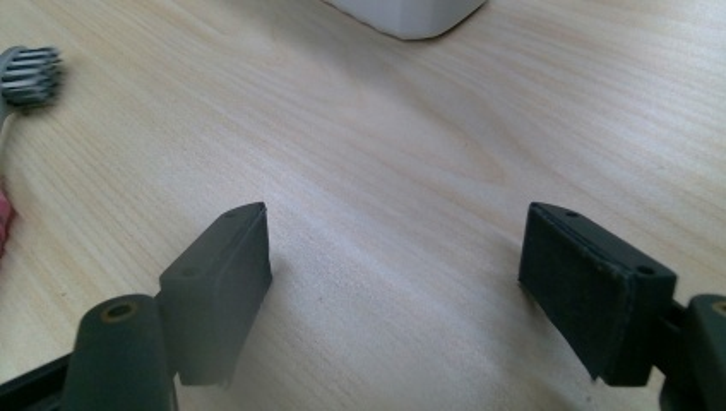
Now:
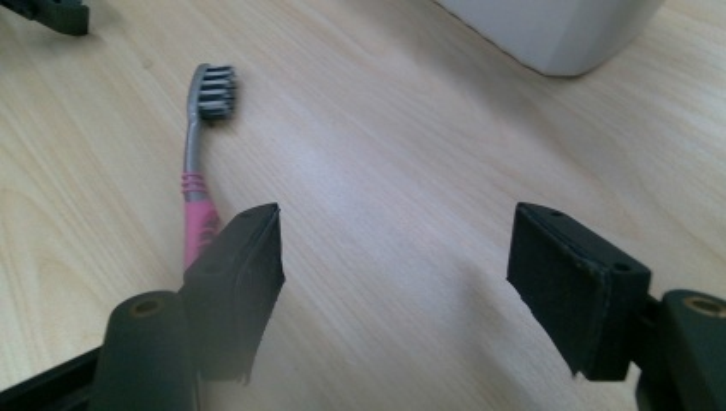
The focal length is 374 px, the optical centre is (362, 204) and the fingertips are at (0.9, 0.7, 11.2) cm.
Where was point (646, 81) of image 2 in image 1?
[501, 40]
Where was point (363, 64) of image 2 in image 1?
[215, 43]
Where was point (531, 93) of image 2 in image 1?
[390, 57]
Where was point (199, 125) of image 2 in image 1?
[6, 112]
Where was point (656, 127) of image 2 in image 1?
[520, 82]
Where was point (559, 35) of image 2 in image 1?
out of view
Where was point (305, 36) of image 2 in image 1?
[153, 22]
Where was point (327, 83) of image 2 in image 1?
[173, 63]
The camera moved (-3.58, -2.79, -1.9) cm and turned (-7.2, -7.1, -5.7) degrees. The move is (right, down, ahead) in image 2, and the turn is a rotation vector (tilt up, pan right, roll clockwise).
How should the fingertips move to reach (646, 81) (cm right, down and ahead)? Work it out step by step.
In image 1: (501, 40)
Lens distortion: small
Without the rotation = (501, 40) rotated by (7.2, 7.1, 5.7) degrees = (589, -13)
Parallax in y = -13 - 81 = -94 px
Pixels from centre = -13 - 204 = -217 px
Depth = (focal length * move down - pixels from centre * move ahead) / parallax = (374 * (-2.79) - (-217) * (-1.9)) / (-94) = (-1043.46 - 412.3) / (-94) = -1455.76 / (-94) = 15.5 cm
Right of the camera ≈ 11.9 cm
Down from the camera ≈ -5.2 cm
From the fingertips = (right, down, depth) - fingertips = (11.9, -5.2, 15.5) - (0.9, 0.7, 11.2) = (11.0, -5.9, 4.3) cm
Between the fingers? no
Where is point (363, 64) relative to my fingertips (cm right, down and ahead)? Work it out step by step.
In image 1: (215, 43)
Lens distortion: small
Without the rotation = (215, 43) rotated by (7.2, 7.1, 5.7) degrees = (278, -21)
Parallax in x = 278 - 363 = -85 px
Pixels from centre = 278 - 362 = -84 px
Depth = (focal length * move right - pixels from centre * move ahead) / parallax = (374 * (-3.58) - (-84) * (-1.9)) / (-85) = (-1338.92 - 159.6) / (-85) = -1498.52 / (-85) = 17.6 cm
Right of the camera = (x - centre x) * depth / focal length = (363 - 362) * 17.6 / 374 = 0.0 cm
Down from the camera = (y - centre y) * depth / focal length = (64 - 204) * 17.6 / 374 = -6.6 cm
From the fingertips = (right, down, depth) - fingertips = (0.0, -6.6, 17.6) - (0.9, 0.7, 11.2) = (-0.9, -7.3, 6.4) cm
Between the fingers? no
